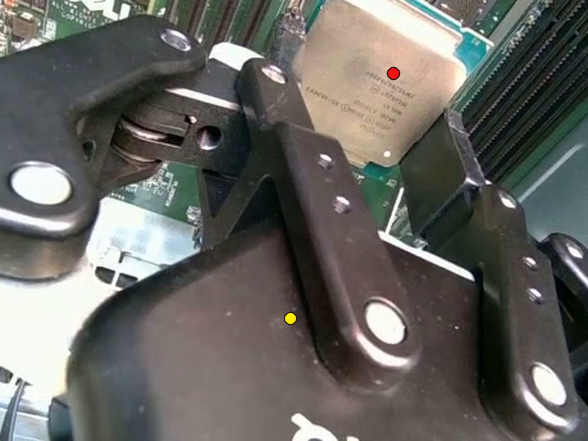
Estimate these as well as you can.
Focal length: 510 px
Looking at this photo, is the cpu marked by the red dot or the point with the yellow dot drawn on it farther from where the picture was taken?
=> the cpu marked by the red dot
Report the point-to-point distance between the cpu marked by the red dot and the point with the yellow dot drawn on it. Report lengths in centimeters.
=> 8.1 centimetres
